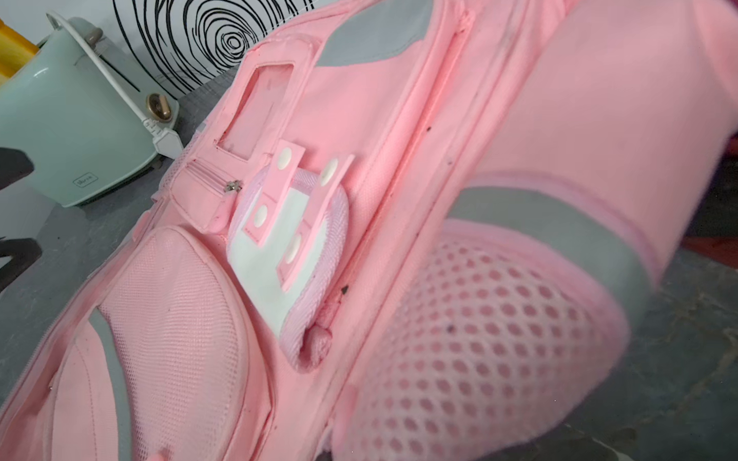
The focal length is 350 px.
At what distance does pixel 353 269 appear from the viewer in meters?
0.125

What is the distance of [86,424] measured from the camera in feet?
0.584

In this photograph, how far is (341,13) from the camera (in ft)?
0.730

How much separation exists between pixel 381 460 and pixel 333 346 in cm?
4.9

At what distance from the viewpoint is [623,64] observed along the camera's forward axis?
86 mm

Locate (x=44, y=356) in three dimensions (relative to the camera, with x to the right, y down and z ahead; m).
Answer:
(-0.245, 0.088, 0.251)

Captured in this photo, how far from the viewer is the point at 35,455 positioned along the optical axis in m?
0.213

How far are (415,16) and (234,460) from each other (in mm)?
182

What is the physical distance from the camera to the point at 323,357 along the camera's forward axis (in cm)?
12.0

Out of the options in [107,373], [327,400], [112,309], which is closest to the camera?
[327,400]

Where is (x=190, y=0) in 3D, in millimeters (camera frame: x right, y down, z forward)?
(-272, -326, 502)

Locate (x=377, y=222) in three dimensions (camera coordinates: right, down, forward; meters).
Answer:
(0.003, -0.003, 0.126)

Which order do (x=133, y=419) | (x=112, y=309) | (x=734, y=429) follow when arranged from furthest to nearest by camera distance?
(x=112, y=309) > (x=133, y=419) > (x=734, y=429)

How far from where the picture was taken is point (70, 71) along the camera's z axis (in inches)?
14.33

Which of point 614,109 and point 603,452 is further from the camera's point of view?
point 603,452

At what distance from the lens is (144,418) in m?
0.161

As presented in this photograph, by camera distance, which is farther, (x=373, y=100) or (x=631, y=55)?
(x=373, y=100)

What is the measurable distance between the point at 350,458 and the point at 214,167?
0.230 metres

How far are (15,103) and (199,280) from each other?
38.7 cm

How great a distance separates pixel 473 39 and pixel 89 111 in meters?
0.462

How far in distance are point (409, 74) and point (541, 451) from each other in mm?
157

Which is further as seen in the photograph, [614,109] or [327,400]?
[327,400]

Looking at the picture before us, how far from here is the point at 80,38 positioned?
0.359m
